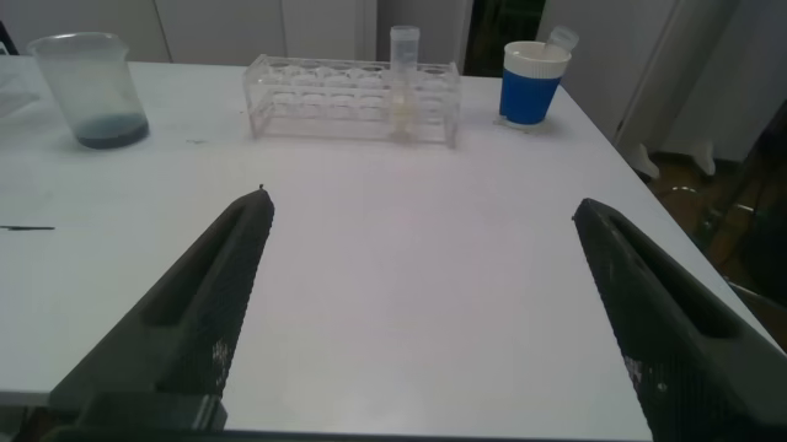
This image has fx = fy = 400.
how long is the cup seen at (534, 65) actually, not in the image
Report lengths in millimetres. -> Somewhere around 103 millimetres.
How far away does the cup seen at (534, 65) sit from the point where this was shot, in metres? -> The camera is 0.454 metres from the cup seen at (534, 65).
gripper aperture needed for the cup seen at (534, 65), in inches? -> Close to 2.4 inches.
